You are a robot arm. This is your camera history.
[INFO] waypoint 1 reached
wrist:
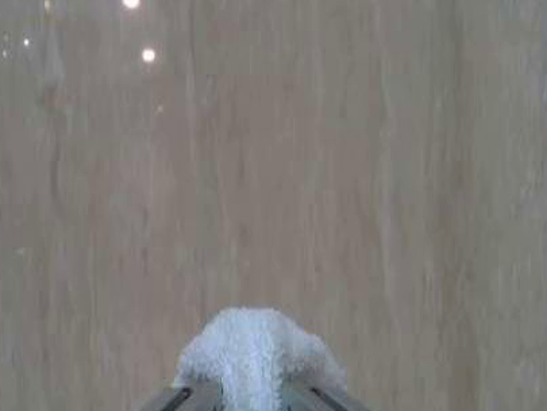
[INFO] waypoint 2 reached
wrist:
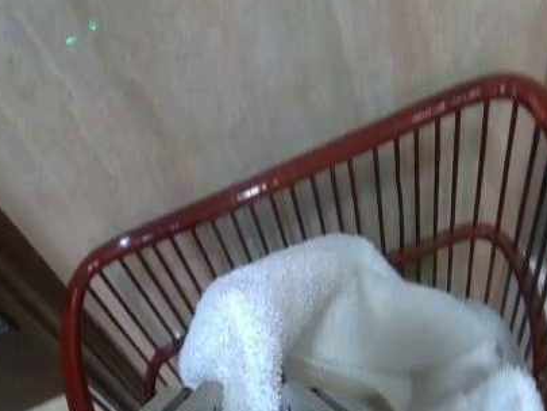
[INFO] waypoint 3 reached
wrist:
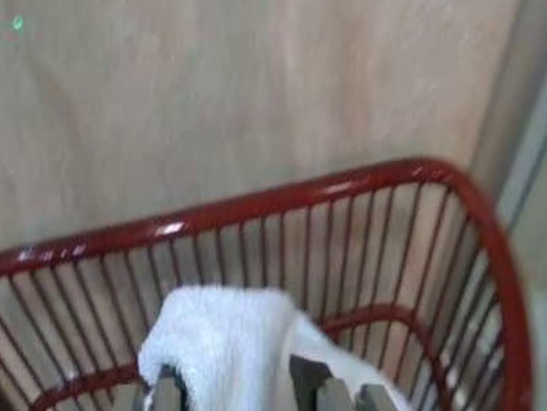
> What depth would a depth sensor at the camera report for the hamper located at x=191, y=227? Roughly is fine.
Around 31 centimeters
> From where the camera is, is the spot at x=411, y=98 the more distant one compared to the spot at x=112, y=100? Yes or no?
Yes
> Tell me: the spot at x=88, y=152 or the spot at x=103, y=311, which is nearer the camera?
The spot at x=88, y=152
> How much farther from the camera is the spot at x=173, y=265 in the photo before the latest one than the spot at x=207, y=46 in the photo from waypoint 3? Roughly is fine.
15 centimeters
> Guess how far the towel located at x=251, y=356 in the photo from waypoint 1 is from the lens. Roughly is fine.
Around 18 centimeters
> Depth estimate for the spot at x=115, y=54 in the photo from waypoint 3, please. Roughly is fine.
Around 25 centimeters
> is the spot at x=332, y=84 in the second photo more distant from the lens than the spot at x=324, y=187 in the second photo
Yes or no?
No
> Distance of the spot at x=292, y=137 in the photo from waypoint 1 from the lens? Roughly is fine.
Around 28 centimeters
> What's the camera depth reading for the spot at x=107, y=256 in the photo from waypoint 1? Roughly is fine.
Around 25 centimeters
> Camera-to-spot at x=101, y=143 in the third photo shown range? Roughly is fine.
Around 28 centimeters
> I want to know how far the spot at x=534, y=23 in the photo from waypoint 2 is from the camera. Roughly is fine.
Around 35 centimeters
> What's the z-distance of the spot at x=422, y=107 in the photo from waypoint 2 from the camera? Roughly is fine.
Around 35 centimeters
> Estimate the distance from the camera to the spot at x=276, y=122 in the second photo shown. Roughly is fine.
Around 35 centimeters
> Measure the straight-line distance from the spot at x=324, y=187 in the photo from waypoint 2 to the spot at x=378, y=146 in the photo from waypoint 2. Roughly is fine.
Around 6 centimeters
